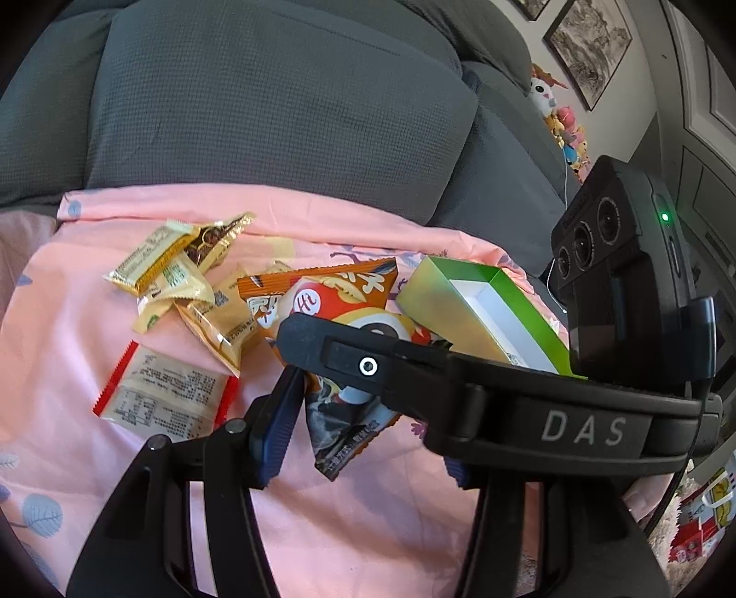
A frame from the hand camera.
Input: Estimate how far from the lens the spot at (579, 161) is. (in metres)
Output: Depth: 1.041 m.
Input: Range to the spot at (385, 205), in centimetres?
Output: The depth is 47.2 cm.
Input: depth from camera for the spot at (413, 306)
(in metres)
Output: Somewhere near 0.324 m.
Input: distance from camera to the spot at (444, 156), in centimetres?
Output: Depth: 47.3 cm.
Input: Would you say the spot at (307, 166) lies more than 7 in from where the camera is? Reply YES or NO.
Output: YES.
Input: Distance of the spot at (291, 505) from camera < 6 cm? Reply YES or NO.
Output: NO.
